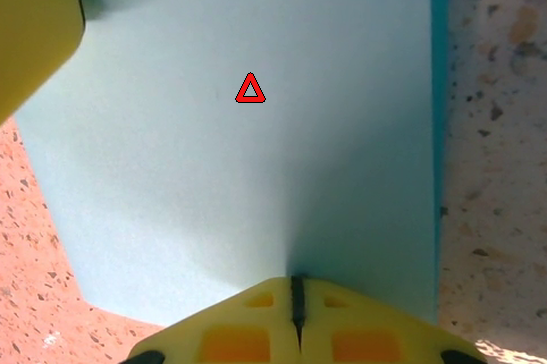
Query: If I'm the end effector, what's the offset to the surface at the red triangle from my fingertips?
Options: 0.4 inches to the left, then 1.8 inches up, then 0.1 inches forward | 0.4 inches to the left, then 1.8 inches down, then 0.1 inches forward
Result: 0.4 inches to the left, then 1.8 inches up, then 0.1 inches forward
